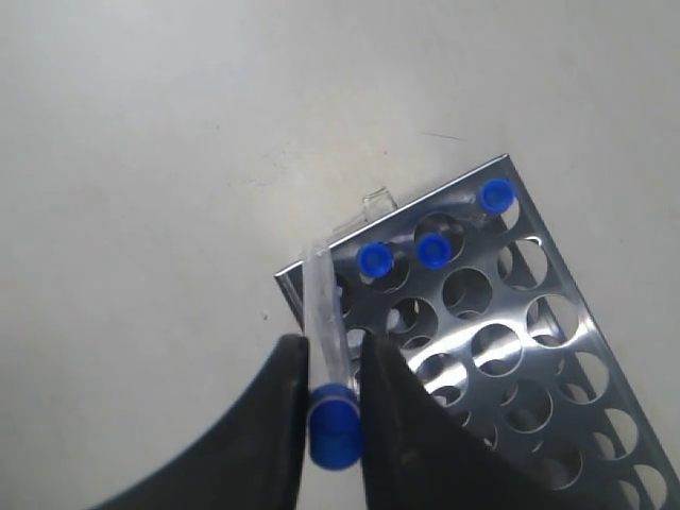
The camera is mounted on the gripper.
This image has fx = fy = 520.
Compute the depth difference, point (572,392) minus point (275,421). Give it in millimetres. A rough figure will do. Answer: 138 millimeters
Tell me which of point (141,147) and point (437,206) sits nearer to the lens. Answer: point (437,206)
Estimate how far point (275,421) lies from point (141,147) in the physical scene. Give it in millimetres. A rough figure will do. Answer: 249 millimeters
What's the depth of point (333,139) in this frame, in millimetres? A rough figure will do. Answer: 302 millimeters
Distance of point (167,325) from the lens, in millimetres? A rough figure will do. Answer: 291 millimeters
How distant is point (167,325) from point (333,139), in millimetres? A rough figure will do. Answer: 140 millimeters
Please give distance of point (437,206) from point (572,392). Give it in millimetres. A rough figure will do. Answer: 95 millimeters
